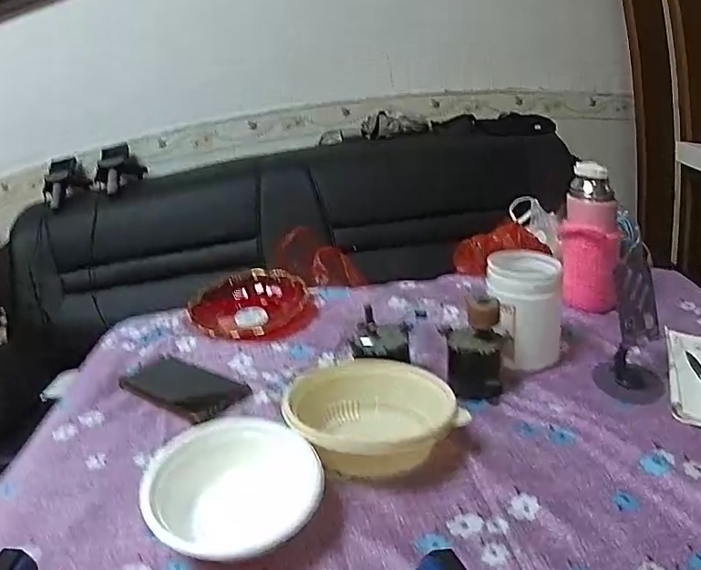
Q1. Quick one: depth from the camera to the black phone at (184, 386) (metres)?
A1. 0.590 metres.

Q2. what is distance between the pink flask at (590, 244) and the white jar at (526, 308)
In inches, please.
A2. 7.2 inches.

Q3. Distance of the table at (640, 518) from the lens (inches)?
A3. 14.4 inches.

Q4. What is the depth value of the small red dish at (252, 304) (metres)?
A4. 0.786 metres.

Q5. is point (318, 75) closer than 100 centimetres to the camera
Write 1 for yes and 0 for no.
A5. 0

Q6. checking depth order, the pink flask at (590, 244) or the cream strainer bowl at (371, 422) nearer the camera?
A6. The cream strainer bowl.

